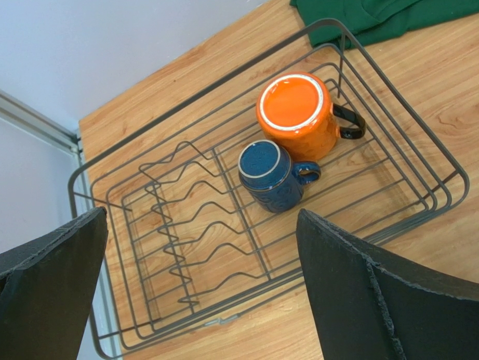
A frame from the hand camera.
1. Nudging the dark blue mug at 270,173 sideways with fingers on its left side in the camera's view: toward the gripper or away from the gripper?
away from the gripper
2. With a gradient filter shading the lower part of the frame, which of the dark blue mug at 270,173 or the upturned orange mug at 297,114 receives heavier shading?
the dark blue mug
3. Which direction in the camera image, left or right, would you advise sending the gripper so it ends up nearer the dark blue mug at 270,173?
right
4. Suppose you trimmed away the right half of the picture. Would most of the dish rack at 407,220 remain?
no
